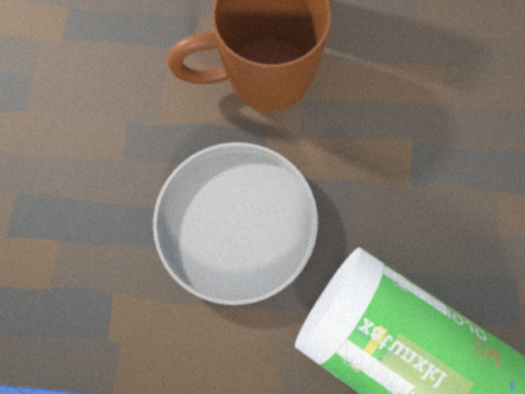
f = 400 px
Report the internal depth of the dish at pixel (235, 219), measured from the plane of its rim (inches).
about 0.5 inches
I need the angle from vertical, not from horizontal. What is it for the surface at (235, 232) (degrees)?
about 90 deg
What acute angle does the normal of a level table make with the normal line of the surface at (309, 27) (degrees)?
about 86 deg
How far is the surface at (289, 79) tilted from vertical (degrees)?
about 1 deg
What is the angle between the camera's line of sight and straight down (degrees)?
about 14 deg
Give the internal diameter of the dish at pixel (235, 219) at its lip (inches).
about 4.1 inches
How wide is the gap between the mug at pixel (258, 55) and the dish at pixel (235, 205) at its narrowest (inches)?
about 1.2 inches
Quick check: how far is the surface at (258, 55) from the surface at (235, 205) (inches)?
about 4.6 inches
